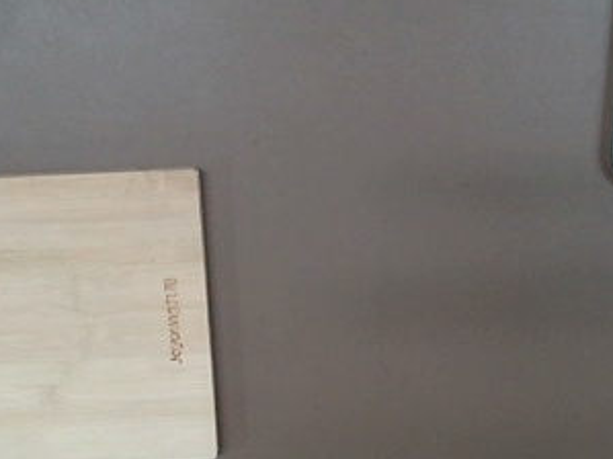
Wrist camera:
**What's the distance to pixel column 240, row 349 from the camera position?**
63.9 centimeters

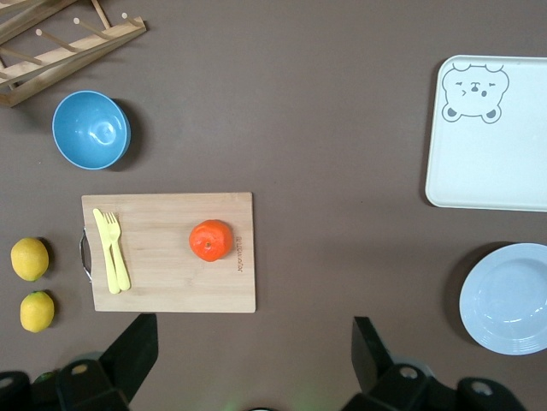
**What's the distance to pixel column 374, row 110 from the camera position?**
59.4 centimeters

